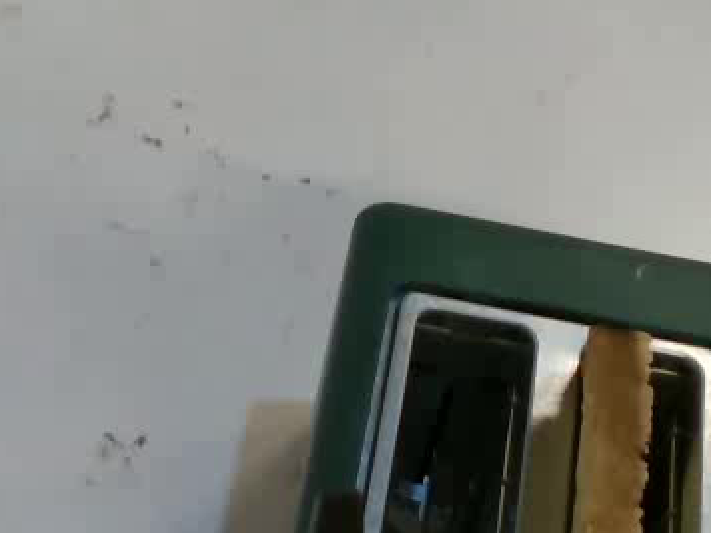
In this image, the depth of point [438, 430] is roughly 39.9 cm.
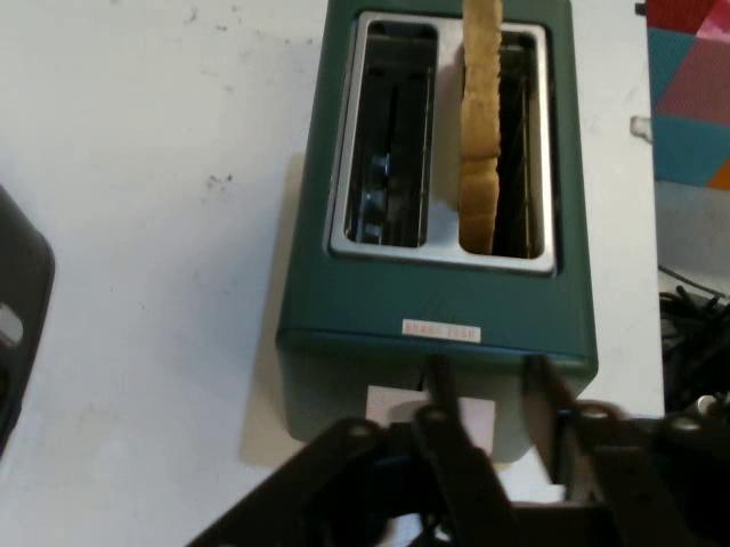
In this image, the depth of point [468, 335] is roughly 26.3 cm.
